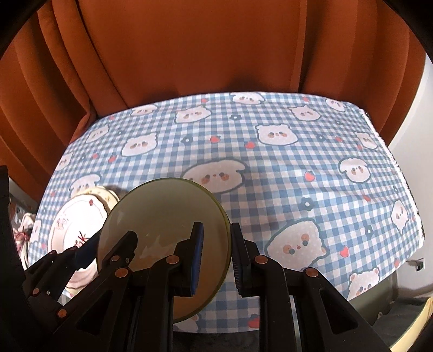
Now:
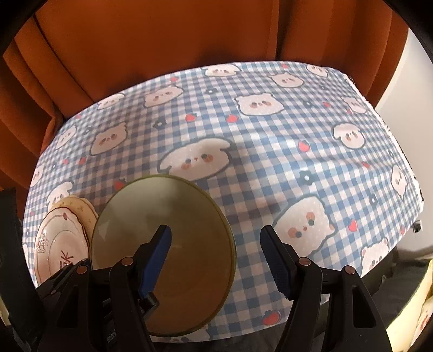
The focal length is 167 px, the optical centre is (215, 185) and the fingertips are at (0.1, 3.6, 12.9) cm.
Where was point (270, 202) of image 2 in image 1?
[271, 221]
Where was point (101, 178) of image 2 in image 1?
[128, 178]
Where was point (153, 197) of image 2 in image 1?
[169, 195]
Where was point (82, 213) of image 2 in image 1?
[109, 203]
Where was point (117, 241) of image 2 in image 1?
[132, 226]
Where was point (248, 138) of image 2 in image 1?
[261, 164]
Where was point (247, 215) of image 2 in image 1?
[249, 228]
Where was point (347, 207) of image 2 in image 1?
[341, 234]
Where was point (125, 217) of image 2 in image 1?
[143, 207]
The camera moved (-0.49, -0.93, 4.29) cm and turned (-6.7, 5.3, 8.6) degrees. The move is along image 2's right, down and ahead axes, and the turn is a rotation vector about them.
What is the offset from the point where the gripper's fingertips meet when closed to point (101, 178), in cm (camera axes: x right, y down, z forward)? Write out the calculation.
Same point in image 1: (128, 178)
Lens distortion: too large to triangulate
Estimated depth: about 25.5 cm
Right of the camera: about -21.0 cm
Down from the camera: about -1.3 cm
Offset = (right, down, depth) - fingertips = (-21.0, -1.3, 25.5) - (0.1, 3.6, 12.9) = (-21.1, -4.9, 12.6) cm
Would closing now pinch that exact spot? no
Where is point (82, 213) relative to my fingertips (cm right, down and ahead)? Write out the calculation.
Same point in image 1: (109, 203)
Lens distortion: too large to triangulate
Estimated depth: about 18.2 cm
Right of the camera: about -19.1 cm
Down from the camera: about 4.0 cm
Offset = (right, down, depth) - fingertips = (-19.1, 4.0, 18.2) - (0.1, 3.6, 12.9) = (-19.2, 0.4, 5.3) cm
Would closing now pinch that exact spot? no
